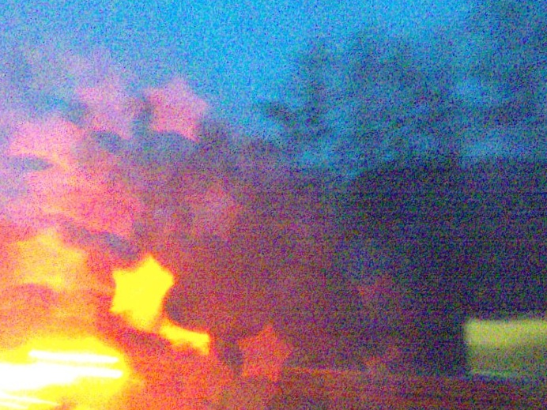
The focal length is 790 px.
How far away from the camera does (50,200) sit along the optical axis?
49949 mm

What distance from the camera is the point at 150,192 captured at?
50838mm

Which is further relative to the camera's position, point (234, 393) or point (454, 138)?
point (454, 138)

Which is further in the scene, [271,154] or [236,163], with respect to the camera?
[236,163]

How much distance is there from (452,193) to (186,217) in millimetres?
13718

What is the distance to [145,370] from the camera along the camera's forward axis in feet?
23.7

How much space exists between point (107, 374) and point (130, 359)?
28cm

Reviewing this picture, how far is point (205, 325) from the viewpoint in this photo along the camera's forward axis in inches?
1658

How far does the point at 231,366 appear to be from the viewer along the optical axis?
9.17 meters

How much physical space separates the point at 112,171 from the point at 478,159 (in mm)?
20798

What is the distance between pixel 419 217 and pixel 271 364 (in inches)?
1294

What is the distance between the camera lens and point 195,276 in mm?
41030

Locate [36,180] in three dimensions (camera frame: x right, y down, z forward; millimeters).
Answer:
(-14058, -1307, 51607)

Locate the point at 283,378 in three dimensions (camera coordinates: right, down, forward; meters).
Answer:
(0.11, 1.83, 8.57)

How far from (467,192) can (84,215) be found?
27.5m

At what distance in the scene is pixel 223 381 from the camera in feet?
30.6

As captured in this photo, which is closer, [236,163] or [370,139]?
[370,139]

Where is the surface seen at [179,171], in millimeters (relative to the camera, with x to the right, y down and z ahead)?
(-5348, -1873, 48769)

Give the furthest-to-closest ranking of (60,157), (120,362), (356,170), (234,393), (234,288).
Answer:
(60,157) → (234,288) → (356,170) → (234,393) → (120,362)

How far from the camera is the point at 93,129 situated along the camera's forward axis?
52.3 metres

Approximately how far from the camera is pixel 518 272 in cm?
3227

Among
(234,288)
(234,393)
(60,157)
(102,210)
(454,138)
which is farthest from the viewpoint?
(102,210)

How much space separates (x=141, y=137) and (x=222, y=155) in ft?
32.4
